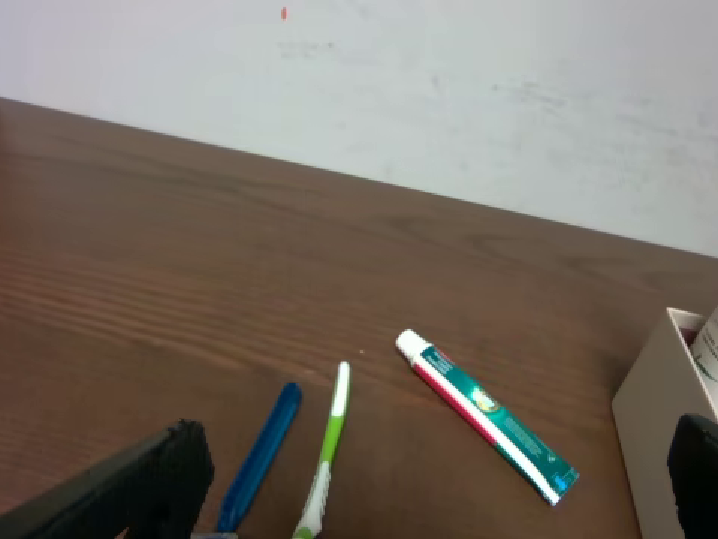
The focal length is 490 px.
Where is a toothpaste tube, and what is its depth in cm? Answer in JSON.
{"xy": [542, 466], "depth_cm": 28.6}
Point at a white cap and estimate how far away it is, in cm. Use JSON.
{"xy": [410, 343], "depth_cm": 34.2}
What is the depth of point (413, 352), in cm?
33.6
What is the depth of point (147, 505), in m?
0.075
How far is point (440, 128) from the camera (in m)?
0.570
